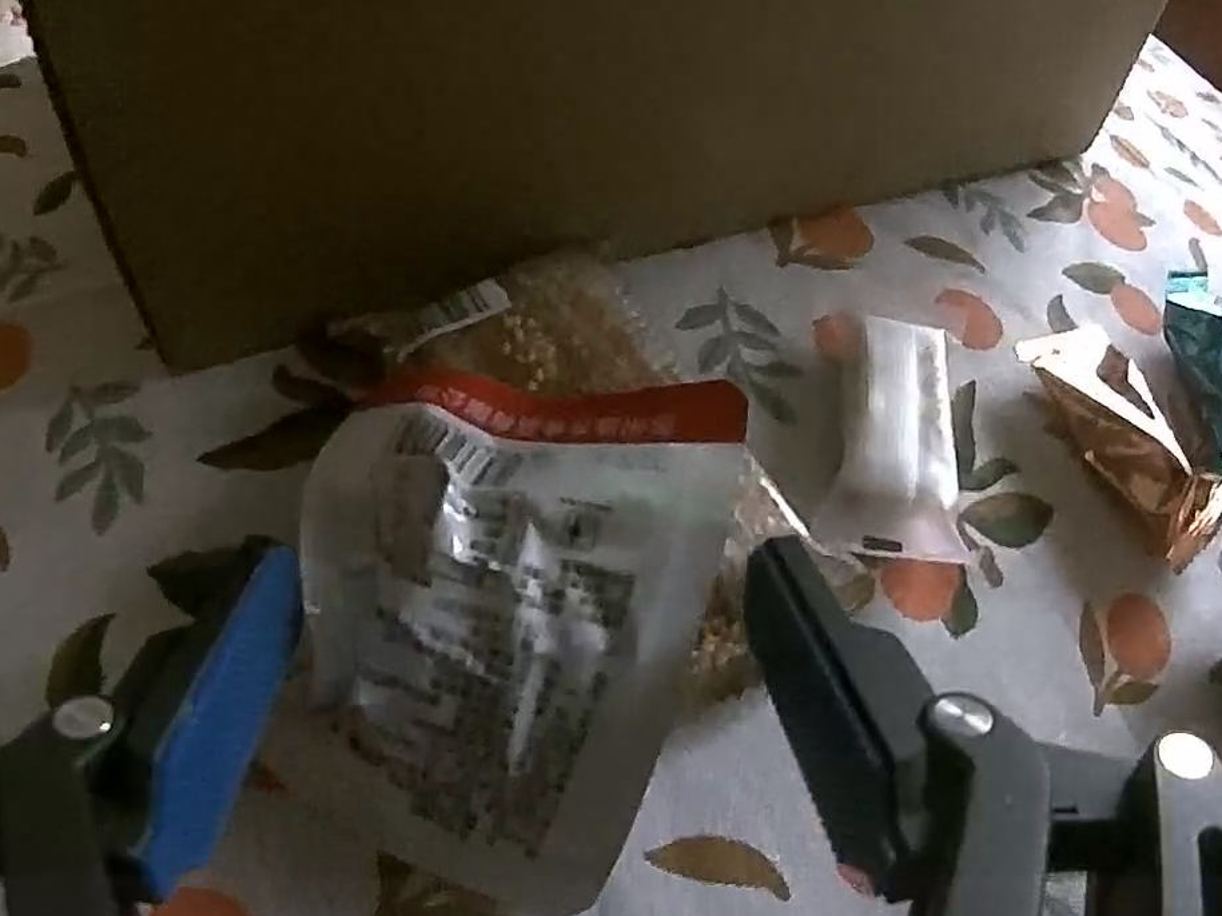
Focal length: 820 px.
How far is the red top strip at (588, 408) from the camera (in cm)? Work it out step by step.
Actual size ≈ 5.8 cm
Edge pixels: (365, 401), (746, 414)
Apparent size = √((746 - 365)² + (414 - 401)²) = 381 px
Distance = focal length × actual size / apparent size = 820 × 5.8 / 381 = 12.5 cm
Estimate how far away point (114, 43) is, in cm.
10.1
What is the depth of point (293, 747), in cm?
11.3
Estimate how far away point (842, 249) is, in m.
0.200
